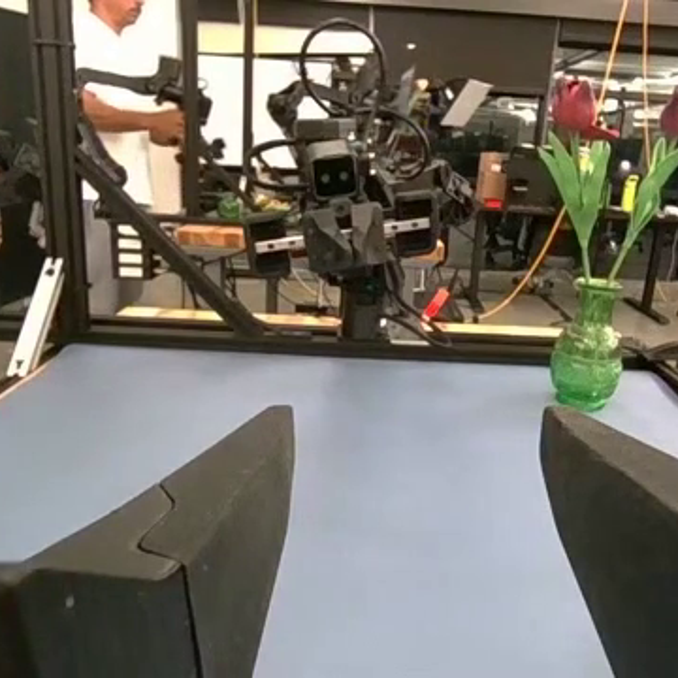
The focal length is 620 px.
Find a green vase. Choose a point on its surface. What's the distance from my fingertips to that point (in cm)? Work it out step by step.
Where the fingertips would meet: at (434, 436), depth ≈ 10.9 cm
Green vase: at (586, 358), depth ≈ 62.3 cm
Ahead = object depth − fingertip depth = 62.3 − 10.9 = 51.4 cm
Right of the fingertips ≈ 20.5 cm
Down from the fingertips ≈ 0.8 cm
Straight-line distance = √(ahead² + right² + down²) = √(51.4² + 20.5² + 0.8²) = 55.3 cm
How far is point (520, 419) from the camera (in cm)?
61.6
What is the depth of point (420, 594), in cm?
36.3
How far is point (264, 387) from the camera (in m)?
0.660
